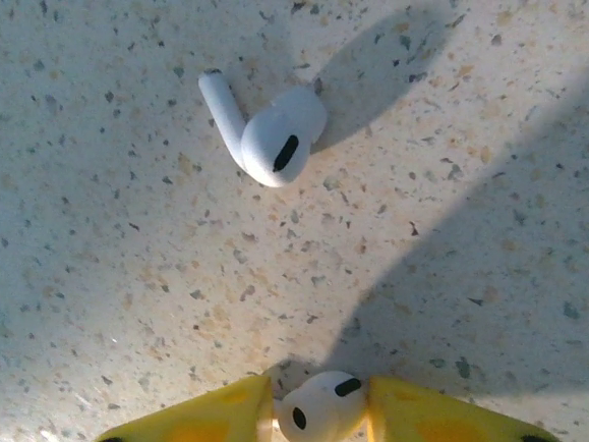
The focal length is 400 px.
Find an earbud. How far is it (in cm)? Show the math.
Position in the image: (319, 412)
Edge pixels: (308, 379), (339, 440)
Apparent size = sqrt((339 - 308)**2 + (440 - 379)**2) = 68 px
Real size ~ 1.5 cm
Distance from the camera = focal length * real size / apparent size = 400 * 1.5 / 68 = 8.8 cm
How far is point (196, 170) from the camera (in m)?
0.10
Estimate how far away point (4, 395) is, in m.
0.12
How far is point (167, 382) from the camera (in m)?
0.11
